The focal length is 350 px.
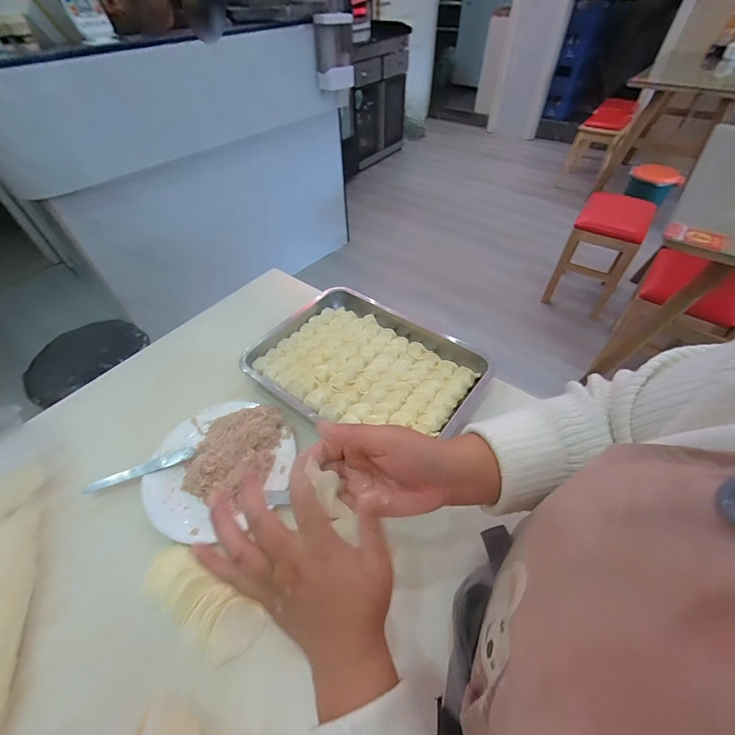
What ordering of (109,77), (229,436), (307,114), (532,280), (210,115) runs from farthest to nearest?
(532,280)
(307,114)
(210,115)
(109,77)
(229,436)

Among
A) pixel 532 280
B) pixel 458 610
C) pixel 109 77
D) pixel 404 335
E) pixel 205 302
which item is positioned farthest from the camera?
pixel 532 280

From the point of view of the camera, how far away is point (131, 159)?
1.320 metres

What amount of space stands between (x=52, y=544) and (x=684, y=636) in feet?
2.171

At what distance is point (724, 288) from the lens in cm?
106.3

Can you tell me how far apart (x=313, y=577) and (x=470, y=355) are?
504mm

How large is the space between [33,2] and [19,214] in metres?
1.240

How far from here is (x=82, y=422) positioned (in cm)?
59.2

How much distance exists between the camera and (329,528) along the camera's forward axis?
0.809 feet

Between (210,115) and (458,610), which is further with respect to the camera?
(210,115)

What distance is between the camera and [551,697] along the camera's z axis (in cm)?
16.9

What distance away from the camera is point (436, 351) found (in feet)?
2.225

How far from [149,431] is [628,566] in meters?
0.688

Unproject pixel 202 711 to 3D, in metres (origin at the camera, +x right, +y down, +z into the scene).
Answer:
(-0.177, 0.368, 0.372)

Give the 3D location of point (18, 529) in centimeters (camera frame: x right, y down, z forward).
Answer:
(-48.1, 22.4, 47.9)

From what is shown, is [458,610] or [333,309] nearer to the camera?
[458,610]

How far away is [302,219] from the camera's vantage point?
2.040 m

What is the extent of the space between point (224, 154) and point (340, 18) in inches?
29.48

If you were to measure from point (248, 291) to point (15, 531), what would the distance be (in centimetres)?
55.6

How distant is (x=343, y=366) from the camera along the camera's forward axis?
2.149ft

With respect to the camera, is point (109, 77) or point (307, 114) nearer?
point (109, 77)

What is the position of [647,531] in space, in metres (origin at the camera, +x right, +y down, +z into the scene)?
(0.149, 0.087, 0.184)

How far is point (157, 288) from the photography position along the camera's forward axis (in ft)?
5.264
